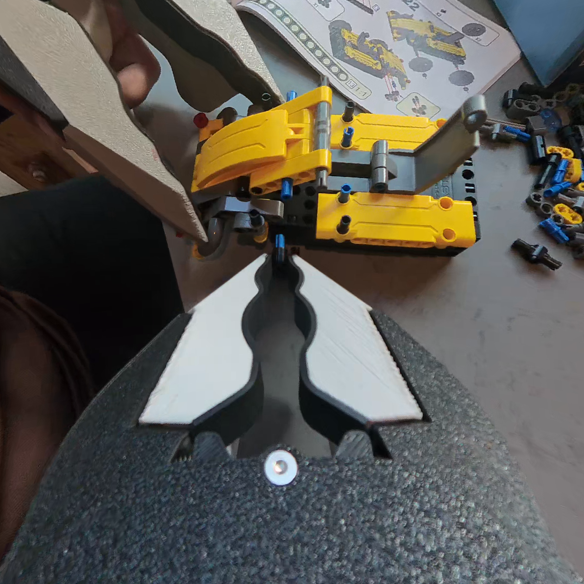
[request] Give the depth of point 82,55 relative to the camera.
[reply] 10 centimetres
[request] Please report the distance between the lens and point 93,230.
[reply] 29 centimetres
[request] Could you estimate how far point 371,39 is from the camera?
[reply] 20 centimetres
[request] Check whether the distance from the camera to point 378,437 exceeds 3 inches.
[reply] No
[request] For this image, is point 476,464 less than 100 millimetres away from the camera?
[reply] Yes
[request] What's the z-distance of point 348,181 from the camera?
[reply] 14 centimetres
